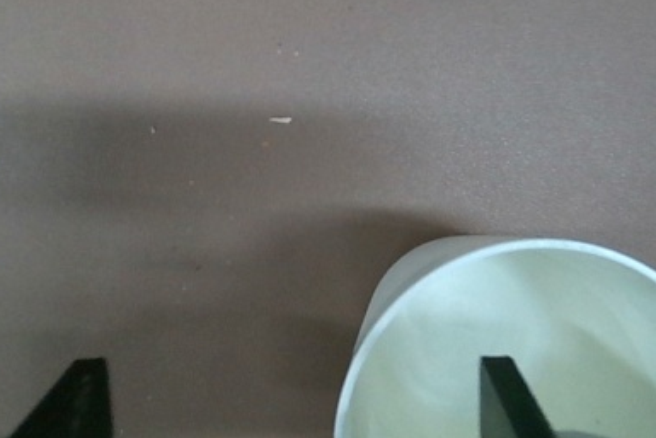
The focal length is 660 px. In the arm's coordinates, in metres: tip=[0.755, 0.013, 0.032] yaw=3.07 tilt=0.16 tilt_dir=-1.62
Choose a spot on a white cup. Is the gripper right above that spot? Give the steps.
White cup: at (546, 382)
Going straight down, the gripper lands at: (299, 334)
Gap right in the picture: about 0.072 m
Gap up in the picture: about -0.015 m
Picture right, in the arm's axes = (cos(yaw), sin(yaw)) = (cos(3.07), sin(3.07)) = (-0.997, 0.072)
Picture up, in the arm's axes = (-sin(yaw), cos(yaw)) = (-0.072, -0.997)
Move = gap right * picture right + gap up * picture up = 0.072 * (-0.997, 0.072) + (-0.015) * (-0.072, -0.997) = (-0.071, 0.020) m
Goal = tip + move = (0.755, 0.013) + (-0.071, 0.020) = (0.684, 0.033) m
Length of the move = sqrt((-0.071)^2 + 0.020^2) = 0.074 m
Lined up (within 0.02 m)? 0.074 >= 0.02, so no
